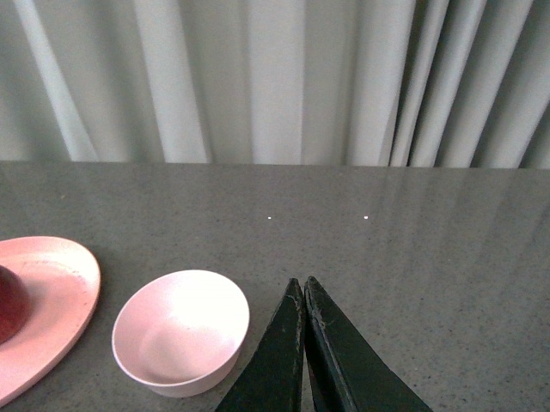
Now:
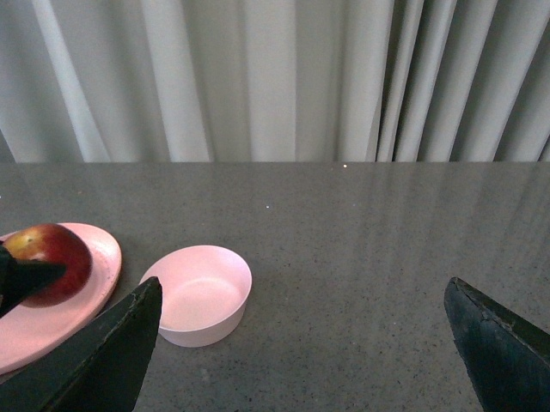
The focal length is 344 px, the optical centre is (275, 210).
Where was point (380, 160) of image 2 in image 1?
[394, 164]
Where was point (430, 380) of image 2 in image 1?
out of view
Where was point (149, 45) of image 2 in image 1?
[140, 33]
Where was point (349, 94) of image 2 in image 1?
[362, 92]
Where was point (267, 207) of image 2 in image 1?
[269, 218]
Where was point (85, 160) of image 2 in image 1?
[72, 158]
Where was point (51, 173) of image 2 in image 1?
[34, 174]
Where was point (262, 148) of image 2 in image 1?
[265, 148]
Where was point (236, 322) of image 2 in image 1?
[230, 366]
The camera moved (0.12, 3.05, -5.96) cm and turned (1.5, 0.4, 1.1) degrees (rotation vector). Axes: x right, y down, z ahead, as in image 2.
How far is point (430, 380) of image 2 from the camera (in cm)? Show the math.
Same point in image 1: out of view, so can't triangulate
Estimated depth ≈ 32.2 cm
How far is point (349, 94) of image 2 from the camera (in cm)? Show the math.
Same point in image 1: (362, 92)
Lens distortion: small
Corrected for the turn = (362, 92) rotated by (-1.5, -0.4, -1.1) degrees = (357, 101)
Disparity in x = 357 − 349 = 8 px, too small to triangulate
Estimated depth ≈ 63.6 cm
